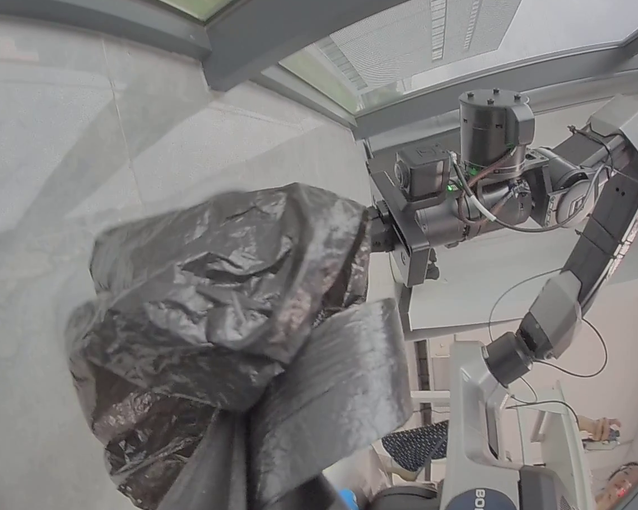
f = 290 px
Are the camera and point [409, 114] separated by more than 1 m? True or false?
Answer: True
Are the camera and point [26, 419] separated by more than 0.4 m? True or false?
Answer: False
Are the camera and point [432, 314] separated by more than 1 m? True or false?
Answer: True
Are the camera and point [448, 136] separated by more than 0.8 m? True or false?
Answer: True
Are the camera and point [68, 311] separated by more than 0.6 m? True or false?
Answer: False
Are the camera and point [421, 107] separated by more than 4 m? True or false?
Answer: False
